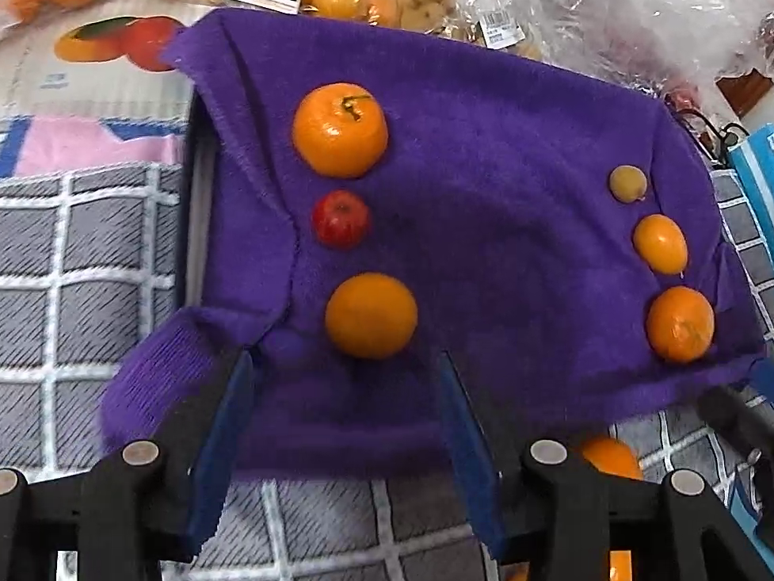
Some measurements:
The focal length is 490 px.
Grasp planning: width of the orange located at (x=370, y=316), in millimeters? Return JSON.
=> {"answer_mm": 35}
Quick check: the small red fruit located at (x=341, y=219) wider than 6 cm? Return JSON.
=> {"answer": false}
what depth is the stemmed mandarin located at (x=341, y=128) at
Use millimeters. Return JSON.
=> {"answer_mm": 203}
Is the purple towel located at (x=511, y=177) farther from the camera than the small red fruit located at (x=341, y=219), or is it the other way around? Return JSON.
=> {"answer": "purple towel"}
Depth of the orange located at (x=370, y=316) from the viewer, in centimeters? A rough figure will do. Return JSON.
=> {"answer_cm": 17}
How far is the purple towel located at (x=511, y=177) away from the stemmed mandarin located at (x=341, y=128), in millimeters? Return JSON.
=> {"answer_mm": 112}
